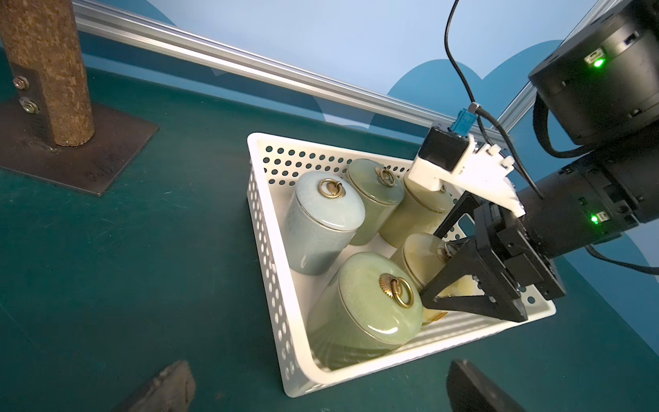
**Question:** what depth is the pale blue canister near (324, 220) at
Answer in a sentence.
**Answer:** I'd estimate 24.7 cm.

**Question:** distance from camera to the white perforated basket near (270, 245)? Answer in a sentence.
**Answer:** It's 20.9 cm away.

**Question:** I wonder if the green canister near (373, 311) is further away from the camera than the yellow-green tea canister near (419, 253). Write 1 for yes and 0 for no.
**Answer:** 0

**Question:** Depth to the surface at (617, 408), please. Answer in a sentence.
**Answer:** That's 37.0 cm.

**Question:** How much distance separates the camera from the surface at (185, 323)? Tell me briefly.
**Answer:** 22.1 cm from the camera.

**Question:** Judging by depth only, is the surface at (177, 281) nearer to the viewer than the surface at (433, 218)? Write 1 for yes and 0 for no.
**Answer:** 1

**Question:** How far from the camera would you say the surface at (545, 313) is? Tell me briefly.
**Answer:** Looks like 31.5 cm.

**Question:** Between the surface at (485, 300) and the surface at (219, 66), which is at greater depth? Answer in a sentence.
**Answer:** The farther one is the surface at (219, 66).

